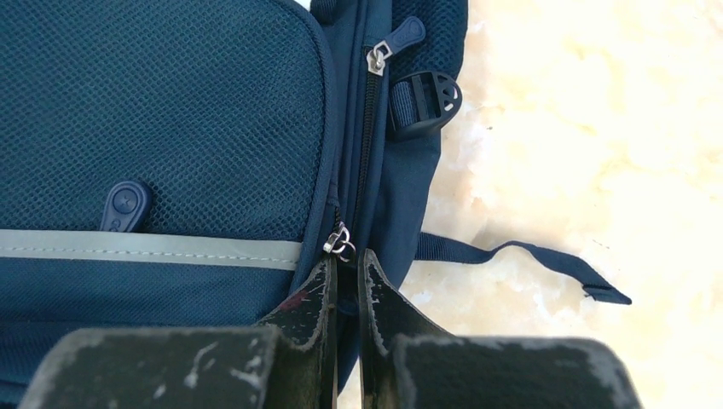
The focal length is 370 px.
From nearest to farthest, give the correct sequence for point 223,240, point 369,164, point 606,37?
point 223,240 → point 369,164 → point 606,37

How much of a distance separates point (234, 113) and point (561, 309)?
0.724 feet

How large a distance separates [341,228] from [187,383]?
0.350 ft

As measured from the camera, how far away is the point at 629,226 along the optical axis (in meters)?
0.241

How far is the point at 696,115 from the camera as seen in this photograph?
0.837ft

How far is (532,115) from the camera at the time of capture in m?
0.246

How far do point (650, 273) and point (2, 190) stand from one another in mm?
332

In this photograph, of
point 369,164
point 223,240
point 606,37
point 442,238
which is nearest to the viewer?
point 223,240

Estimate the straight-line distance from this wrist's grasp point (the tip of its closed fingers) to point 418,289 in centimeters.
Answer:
9.1

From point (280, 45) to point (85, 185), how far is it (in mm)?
84

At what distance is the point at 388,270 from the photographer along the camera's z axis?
0.567 ft

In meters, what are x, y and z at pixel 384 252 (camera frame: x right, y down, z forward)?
(0.011, 0.021, 0.170)

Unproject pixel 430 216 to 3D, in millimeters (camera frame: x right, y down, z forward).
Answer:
(43, 6, 232)

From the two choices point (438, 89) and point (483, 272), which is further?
point (483, 272)

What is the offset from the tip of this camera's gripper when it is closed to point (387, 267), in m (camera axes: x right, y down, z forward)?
(0.016, 0.008, 0.023)

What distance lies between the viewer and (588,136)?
0.247m

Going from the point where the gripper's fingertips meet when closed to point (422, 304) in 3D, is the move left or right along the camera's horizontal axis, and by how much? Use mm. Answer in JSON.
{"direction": "right", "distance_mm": 41}

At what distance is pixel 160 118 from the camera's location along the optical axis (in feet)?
0.422

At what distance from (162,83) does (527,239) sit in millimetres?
215

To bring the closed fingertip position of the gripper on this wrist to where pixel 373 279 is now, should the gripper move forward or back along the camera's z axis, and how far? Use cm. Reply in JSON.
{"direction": "back", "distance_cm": 4.1}

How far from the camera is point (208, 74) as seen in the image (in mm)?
133

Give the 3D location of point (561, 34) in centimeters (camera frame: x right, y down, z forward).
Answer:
(14.0, -12.1, 25.6)

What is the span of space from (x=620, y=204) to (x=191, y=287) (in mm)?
260

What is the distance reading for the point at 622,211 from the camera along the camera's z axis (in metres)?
0.242

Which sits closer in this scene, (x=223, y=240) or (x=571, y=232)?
(x=223, y=240)

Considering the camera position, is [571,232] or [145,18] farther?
[571,232]

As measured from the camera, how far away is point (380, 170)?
163mm
